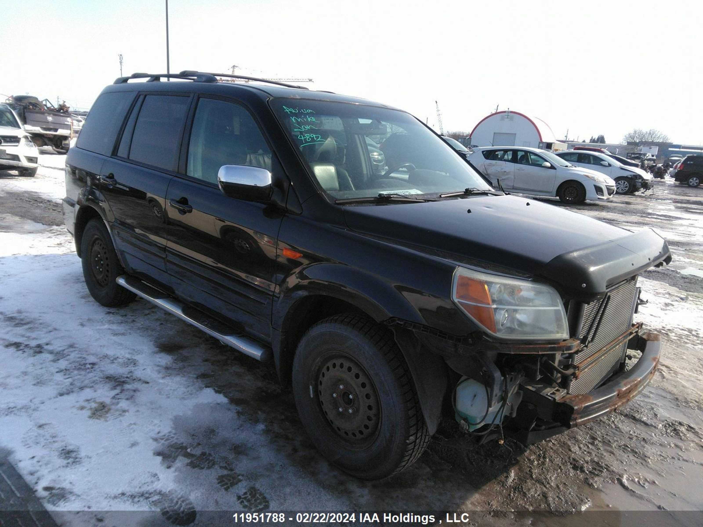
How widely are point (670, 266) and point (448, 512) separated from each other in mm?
6739

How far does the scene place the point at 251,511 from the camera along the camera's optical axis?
2.32 m

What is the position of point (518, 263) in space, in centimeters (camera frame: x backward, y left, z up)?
(-216, -72, 0)

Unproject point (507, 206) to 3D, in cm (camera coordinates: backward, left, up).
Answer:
(-303, -94, 34)

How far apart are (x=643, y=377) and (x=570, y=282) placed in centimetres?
99

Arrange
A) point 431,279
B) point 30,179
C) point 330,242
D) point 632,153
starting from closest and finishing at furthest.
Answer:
point 431,279 → point 330,242 → point 30,179 → point 632,153

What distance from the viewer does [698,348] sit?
14.7 ft

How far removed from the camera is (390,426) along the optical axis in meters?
2.29

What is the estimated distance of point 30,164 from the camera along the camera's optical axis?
41.9 feet

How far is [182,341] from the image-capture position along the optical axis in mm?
4078

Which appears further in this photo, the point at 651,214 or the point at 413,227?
the point at 651,214

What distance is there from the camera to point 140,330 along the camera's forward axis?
13.8 ft

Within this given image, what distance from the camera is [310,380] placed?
8.74 ft

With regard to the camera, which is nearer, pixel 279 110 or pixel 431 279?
pixel 431 279

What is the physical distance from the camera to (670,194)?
23.1 metres

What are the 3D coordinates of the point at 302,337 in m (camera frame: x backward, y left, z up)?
(-2.71, 0.26, -0.40)

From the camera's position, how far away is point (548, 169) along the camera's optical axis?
15297 mm

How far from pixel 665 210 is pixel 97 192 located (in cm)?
1651

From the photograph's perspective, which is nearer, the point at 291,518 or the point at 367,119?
the point at 291,518

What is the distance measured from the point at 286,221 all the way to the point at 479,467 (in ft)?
5.61

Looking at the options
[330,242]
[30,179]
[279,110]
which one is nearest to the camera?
[330,242]

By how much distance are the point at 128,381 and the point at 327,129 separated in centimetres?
213

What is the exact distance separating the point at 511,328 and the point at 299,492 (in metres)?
1.31
